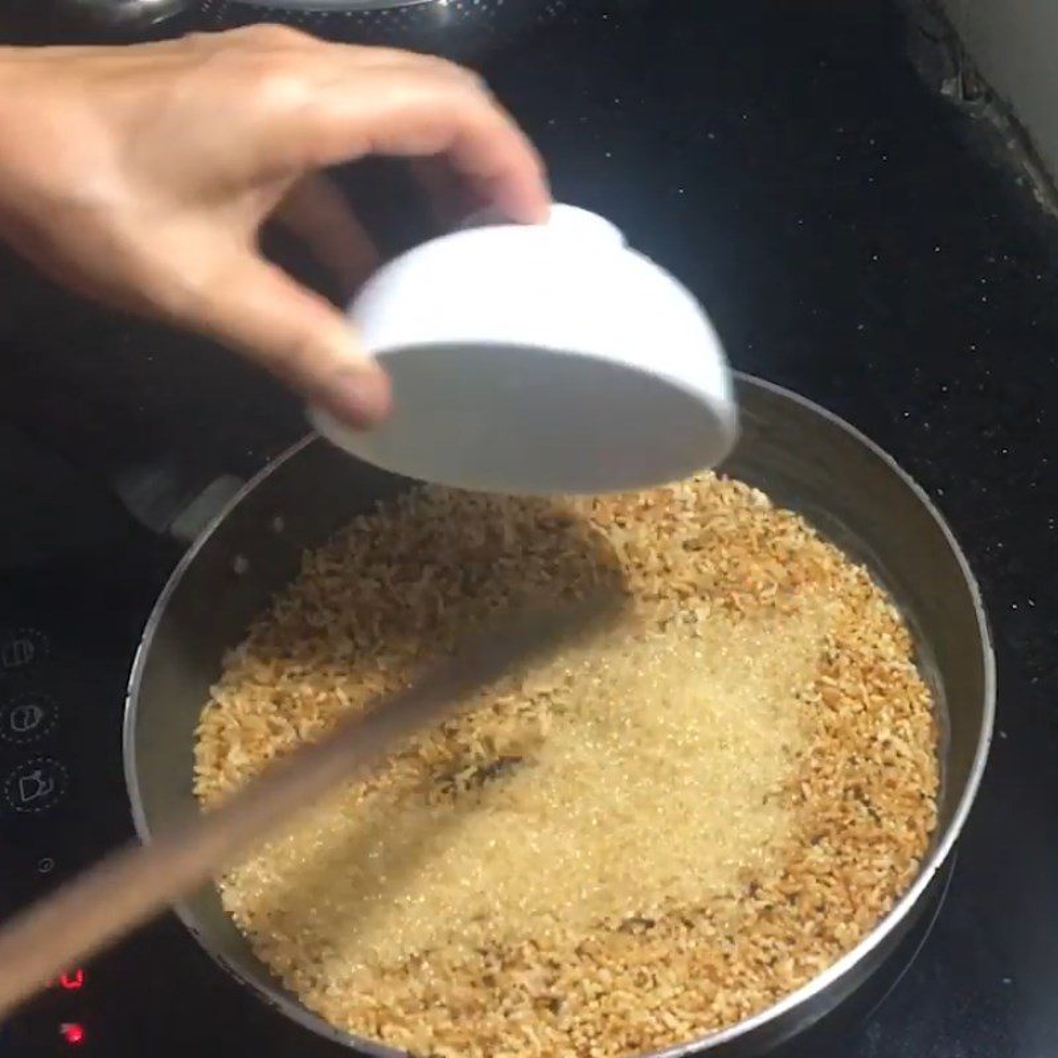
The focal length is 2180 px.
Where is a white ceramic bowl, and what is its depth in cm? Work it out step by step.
Pixel: (541, 365)
Opposite edges: (363, 341), (732, 389)
Apparent size = sqrt((732 - 363)**2 + (389 - 341)**2) = 372 px
True size ~ 10.5 cm
Depth = focal length * true size / apparent size = 2180 * 10.5 / 372 = 61.5 cm
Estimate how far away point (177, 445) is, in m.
0.82
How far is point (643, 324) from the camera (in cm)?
60.2
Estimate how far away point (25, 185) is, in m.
0.60
